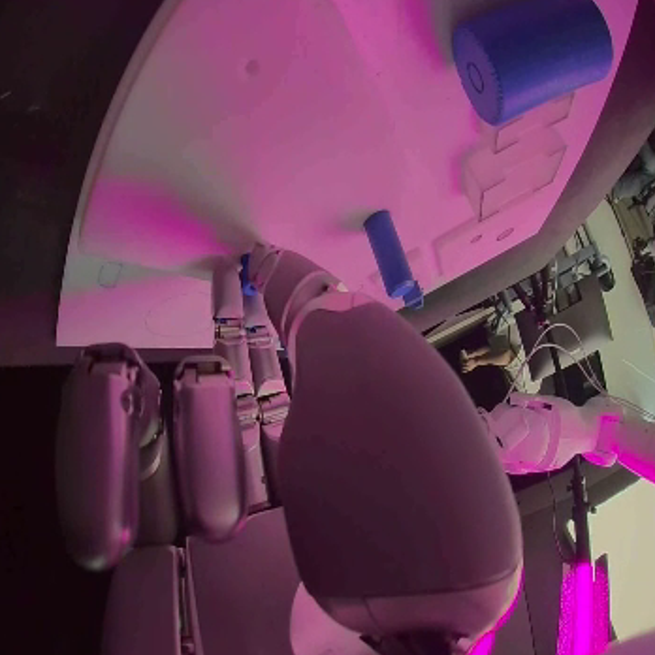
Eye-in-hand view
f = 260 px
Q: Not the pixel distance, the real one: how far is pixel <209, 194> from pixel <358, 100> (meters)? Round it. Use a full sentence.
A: The distance from pixel <209, 194> to pixel <358, 100> is 0.07 m.
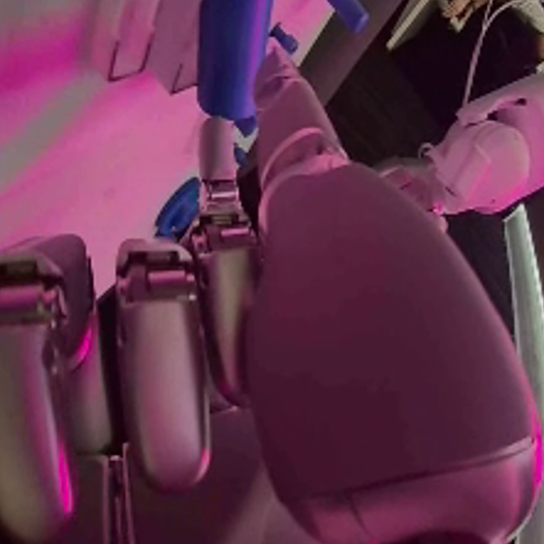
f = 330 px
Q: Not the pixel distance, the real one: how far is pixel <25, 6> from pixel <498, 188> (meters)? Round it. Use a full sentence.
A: The distance from pixel <25, 6> to pixel <498, 188> is 0.41 m.
